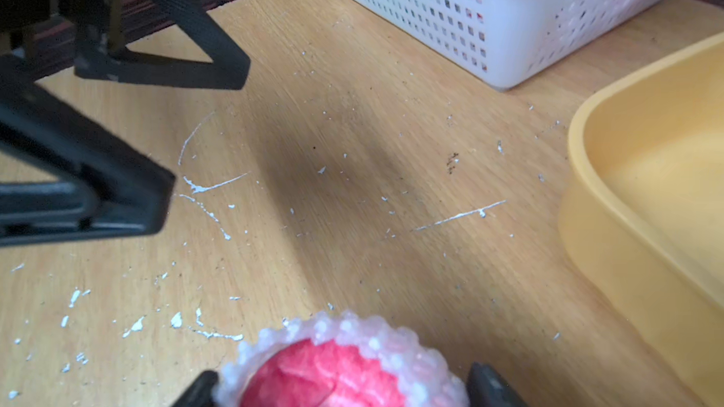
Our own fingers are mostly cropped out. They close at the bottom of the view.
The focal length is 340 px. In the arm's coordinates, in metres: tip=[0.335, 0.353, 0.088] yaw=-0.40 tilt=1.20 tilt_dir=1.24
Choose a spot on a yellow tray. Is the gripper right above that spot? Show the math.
Yellow tray: at (696, 142)
Going straight down, the gripper lands at: (339, 385)
Gap right in the image ≈ 0.201 m
Gap up in the image ≈ 0.131 m
Image right, in the arm's axes = (cos(yaw), sin(yaw)) = (cos(-0.40), sin(-0.40)) = (0.921, -0.389)
Image up, in the arm's axes = (-sin(yaw), cos(yaw)) = (0.389, 0.921)
Move = gap right * image right + gap up * image up = 0.201 * (0.921, -0.389) + 0.131 * (0.389, 0.921) = (0.236, 0.042) m
Target = tip + move = (0.335, 0.353) + (0.236, 0.042) = (0.571, 0.395) m
Distance to move = sqrt(0.236^2 + 0.042^2) = 0.240 m
Lined up (within 0.02 m)? 0.240 >= 0.02, so no
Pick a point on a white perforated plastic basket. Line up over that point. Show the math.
White perforated plastic basket: at (504, 11)
Going straight down, the gripper lands at: (339, 385)
Gap right in the image ≈ 0.102 m
Gap up in the image ≈ 0.194 m
Image right, in the arm's axes = (cos(yaw), sin(yaw)) = (cos(-0.40), sin(-0.40)) = (0.921, -0.389)
Image up, in the arm's axes = (-sin(yaw), cos(yaw)) = (0.389, 0.921)
Move = gap right * image right + gap up * image up = 0.102 * (0.921, -0.389) + 0.194 * (0.389, 0.921) = (0.169, 0.139) m
Target = tip + move = (0.335, 0.353) + (0.169, 0.139) = (0.504, 0.492) m
Distance to move = sqrt(0.169^2 + 0.139^2) = 0.219 m
Already lined up (within 0.02 m)? 0.219 >= 0.02, so no
